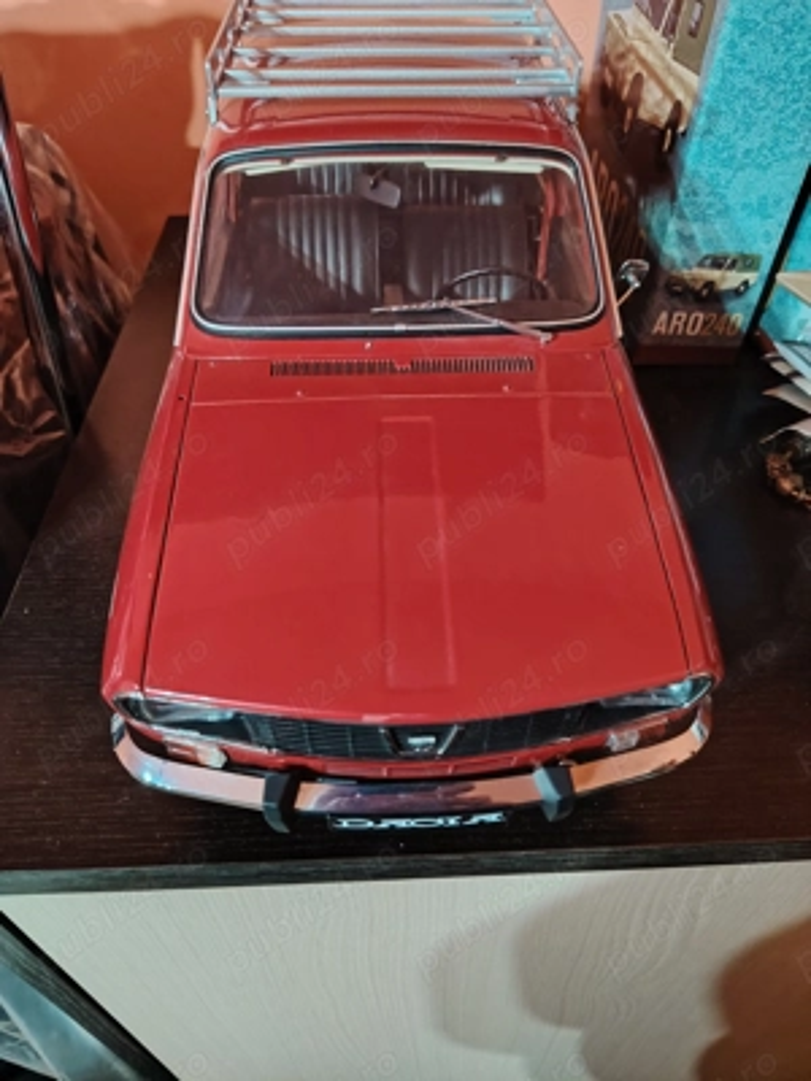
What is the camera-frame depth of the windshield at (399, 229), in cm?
31.0
